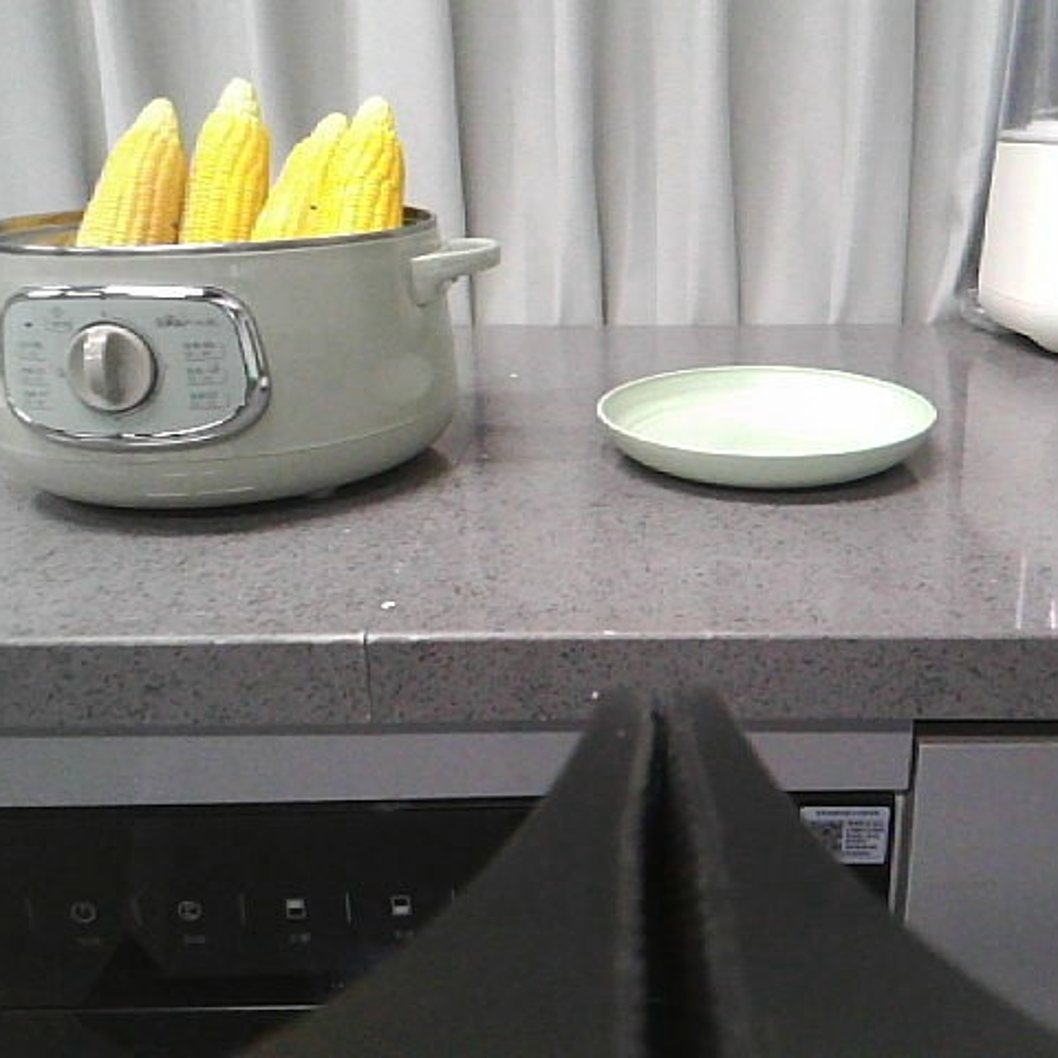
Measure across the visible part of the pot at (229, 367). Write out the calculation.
Real size ≈ 12.4 cm
Endpoints: (229, 244), (230, 502)
Size in the image = √((230 - 229)² + (502 - 244)²) = 258 px
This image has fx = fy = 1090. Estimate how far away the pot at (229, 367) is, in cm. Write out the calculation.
Distance from the camera = focal length · real size / size in the image = 1090 · 12.4 / 258 = 52.4 cm
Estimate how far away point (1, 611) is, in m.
0.46
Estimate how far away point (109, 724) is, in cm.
45.2
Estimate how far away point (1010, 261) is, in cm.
90.5
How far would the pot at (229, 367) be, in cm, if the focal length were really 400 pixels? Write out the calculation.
Distance from the camera = focal length · real size / size in the image = 400 · 12.4 / 258 = 19.2 cm
